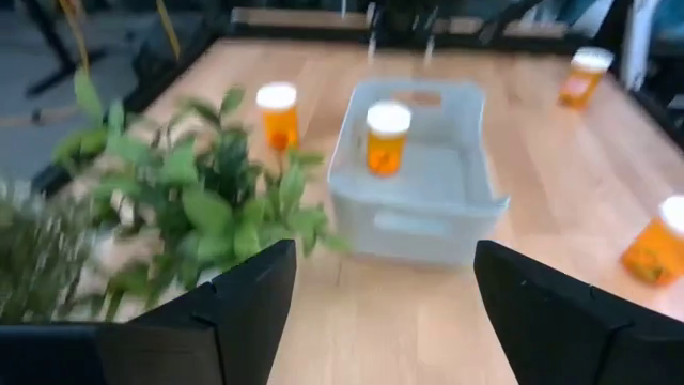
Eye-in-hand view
Operator: Say the depth of the spot at column 470, row 289.
Robot: about 26.3 cm
Operator: Estimate how far from the lens the spot at column 521, row 313 is.
Robot: about 8.2 cm
Operator: distance the spot at column 319, row 119 and the spot at column 103, row 48
Robot: about 240.2 cm
Operator: Which is the more distant of the spot at column 319, row 119 and the spot at column 496, row 248?
Robot: the spot at column 319, row 119
Operator: The spot at column 470, row 367 is how far from the camera?
Robot: about 22.3 cm
Operator: Find the distance between the spot at column 103, row 48 and the camera.
Robot: about 215.0 cm
